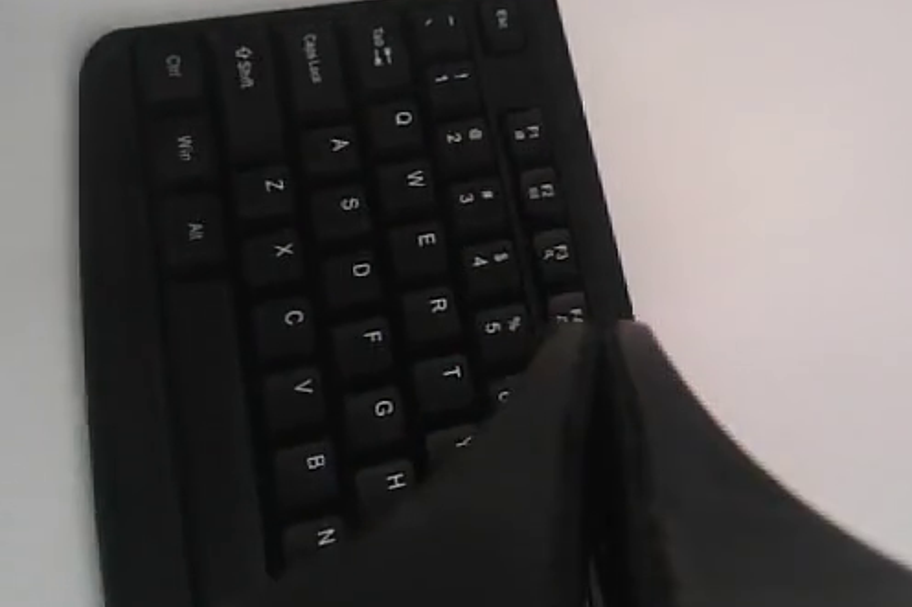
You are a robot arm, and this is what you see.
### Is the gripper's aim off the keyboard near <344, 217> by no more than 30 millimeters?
No.

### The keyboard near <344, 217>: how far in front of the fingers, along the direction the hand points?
Around 13 centimeters.

